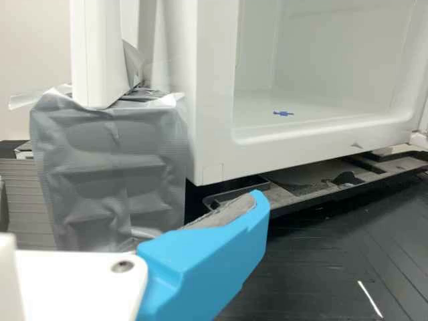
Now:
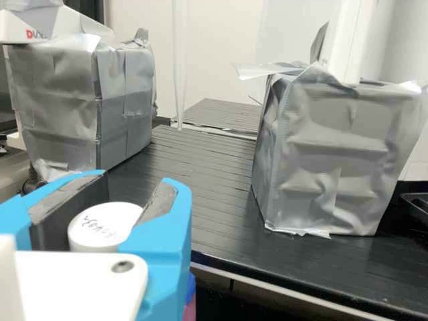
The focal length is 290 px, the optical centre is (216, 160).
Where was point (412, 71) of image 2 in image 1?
[183, 82]
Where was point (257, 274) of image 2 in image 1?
out of view
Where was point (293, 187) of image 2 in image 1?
[80, 218]
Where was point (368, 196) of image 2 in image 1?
[163, 209]
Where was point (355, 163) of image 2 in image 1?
[138, 181]
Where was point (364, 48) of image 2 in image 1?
[101, 69]
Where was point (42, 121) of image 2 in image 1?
out of view
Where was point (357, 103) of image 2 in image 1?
[115, 123]
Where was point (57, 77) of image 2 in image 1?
out of view
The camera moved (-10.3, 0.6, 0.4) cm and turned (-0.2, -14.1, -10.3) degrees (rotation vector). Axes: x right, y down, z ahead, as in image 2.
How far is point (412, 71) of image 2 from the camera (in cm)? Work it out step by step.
In image 1: (183, 82)
Lens distortion: small
With the camera's turn undone = (183, 82) rotated by (0.2, 14.1, 10.3) degrees = (269, 82)
Parallax in x = 269 − 412 = -143 px
Pixels from centre = 269 − 216 = 53 px
Depth = (focal length × move right − pixels from centre × move ahead) ÷ parallax = (290 × (-10.3) − 53 × 0.4) ÷ (-143) = (-2987 − 21.2) ÷ (-143) = -3008.2 ÷ (-143) = 21.0 cm
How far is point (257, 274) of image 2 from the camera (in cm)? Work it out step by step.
In image 1: out of view, so can't triangulate
Estimated depth ≈ 18.3 cm
